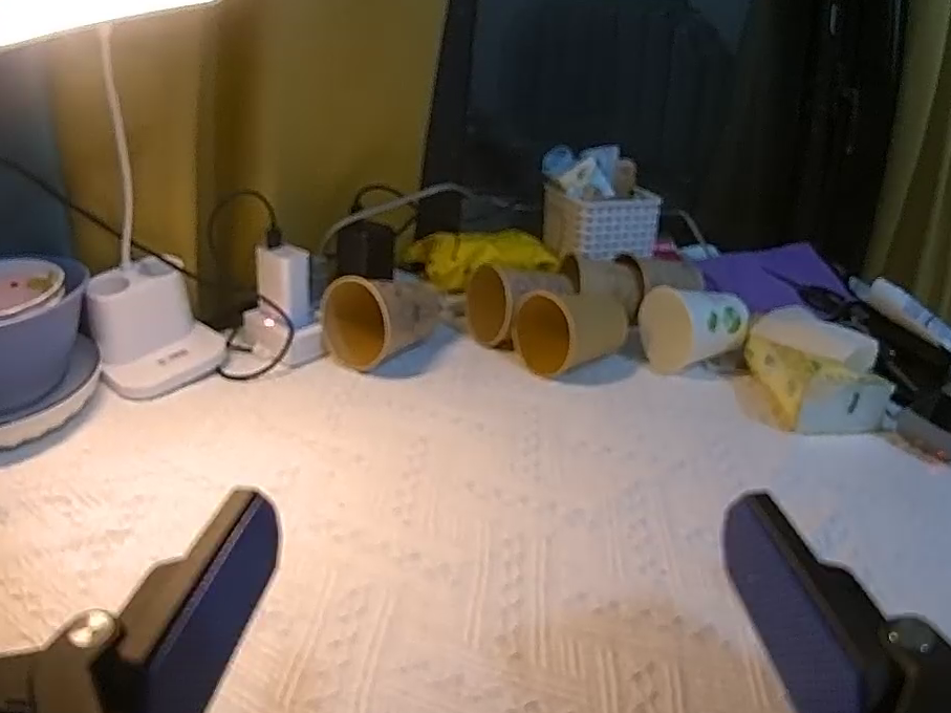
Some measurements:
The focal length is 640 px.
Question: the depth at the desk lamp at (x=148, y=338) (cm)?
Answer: 45.8cm

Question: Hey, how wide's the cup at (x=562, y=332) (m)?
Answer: 0.061m

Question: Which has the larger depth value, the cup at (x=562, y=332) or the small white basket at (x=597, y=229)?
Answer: the small white basket

